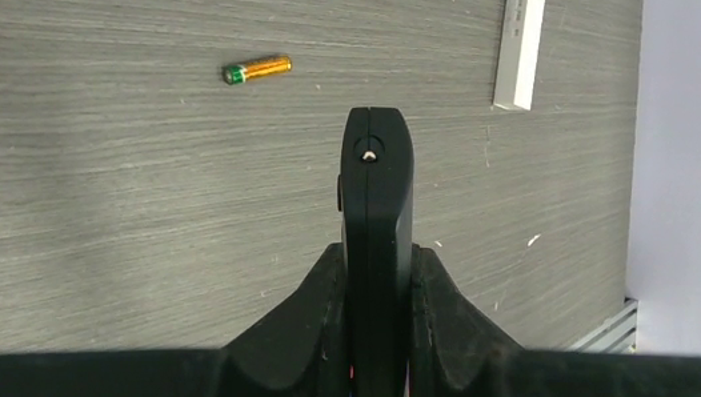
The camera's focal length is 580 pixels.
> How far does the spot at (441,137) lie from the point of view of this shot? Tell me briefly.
Approximately 0.474 metres.
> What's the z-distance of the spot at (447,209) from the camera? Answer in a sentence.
I'd estimate 0.491 metres.
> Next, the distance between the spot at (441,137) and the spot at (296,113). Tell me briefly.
About 0.153 metres, straight-line.
